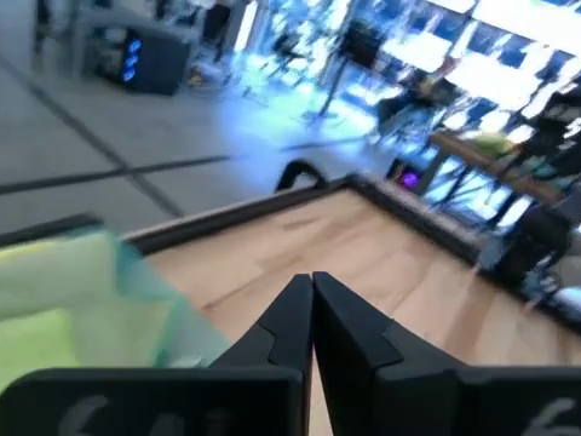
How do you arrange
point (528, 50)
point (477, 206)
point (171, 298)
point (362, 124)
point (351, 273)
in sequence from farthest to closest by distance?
point (362, 124) → point (528, 50) → point (477, 206) → point (351, 273) → point (171, 298)

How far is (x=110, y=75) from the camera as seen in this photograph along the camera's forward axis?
3294mm

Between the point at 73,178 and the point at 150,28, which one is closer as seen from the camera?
the point at 73,178

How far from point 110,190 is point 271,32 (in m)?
3.500

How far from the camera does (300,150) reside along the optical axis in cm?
357.4

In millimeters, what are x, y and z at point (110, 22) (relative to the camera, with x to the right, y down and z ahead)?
(-1374, -1492, 2919)

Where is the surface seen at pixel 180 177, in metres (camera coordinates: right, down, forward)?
(-0.668, -0.246, 2.355)

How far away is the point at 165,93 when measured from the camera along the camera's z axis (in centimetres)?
350.3

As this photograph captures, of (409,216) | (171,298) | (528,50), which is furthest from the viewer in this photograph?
(528,50)

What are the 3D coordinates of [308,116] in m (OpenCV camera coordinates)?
(0.189, -1.135, 4.429)

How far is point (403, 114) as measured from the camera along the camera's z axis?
3.781 m

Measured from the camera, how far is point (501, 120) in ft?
11.349

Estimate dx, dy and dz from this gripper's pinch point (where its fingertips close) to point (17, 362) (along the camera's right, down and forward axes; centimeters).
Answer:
(-17.3, 6.9, 12.0)

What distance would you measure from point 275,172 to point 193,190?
32.73 inches

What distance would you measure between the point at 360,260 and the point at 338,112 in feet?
13.403

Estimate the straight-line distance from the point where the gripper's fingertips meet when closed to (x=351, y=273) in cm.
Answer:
48.3

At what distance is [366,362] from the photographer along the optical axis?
6.2 centimetres

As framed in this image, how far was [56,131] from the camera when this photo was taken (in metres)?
2.237

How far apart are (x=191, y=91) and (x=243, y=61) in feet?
4.276

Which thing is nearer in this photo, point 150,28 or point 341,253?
point 341,253

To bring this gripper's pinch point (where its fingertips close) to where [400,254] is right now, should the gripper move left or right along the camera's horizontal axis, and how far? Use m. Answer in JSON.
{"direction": "right", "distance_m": 0.184}

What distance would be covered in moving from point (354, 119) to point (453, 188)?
6.832 ft

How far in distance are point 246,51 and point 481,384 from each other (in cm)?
528.2

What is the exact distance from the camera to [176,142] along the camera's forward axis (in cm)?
272.9

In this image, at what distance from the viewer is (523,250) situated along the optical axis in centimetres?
72.2

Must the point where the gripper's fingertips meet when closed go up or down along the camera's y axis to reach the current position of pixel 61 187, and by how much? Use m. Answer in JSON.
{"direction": "up", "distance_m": 0.171}
